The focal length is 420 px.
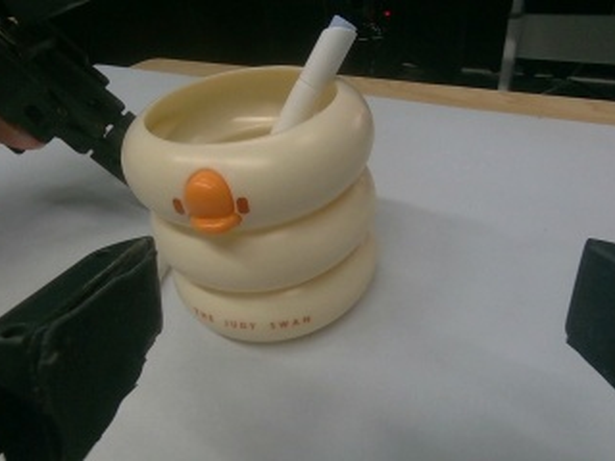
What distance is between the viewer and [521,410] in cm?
15.7

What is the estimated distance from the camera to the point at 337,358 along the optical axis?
0.186 meters

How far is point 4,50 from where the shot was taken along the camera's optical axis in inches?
8.17

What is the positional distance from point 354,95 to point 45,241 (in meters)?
0.235

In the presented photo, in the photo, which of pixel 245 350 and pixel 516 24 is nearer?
pixel 245 350

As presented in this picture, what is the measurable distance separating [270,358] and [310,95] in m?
0.117

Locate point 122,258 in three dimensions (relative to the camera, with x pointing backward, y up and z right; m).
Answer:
(-0.076, -0.005, -0.033)

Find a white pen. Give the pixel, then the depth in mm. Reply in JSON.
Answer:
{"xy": [314, 73], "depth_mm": 169}

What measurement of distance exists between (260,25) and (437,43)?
712mm

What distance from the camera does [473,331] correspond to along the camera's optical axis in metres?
0.187

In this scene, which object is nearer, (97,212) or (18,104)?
(18,104)

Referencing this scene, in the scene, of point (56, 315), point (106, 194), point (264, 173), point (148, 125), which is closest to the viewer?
point (56, 315)

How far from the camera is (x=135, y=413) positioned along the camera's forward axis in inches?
6.98

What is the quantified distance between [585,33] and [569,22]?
6.4 cm

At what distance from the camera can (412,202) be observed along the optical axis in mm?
266

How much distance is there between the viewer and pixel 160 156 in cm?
14.3

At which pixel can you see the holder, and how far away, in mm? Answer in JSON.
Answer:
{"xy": [258, 202], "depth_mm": 139}

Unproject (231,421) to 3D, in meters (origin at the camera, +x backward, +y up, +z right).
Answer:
(-0.169, -0.077, -0.031)

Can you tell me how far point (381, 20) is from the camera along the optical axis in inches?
72.70
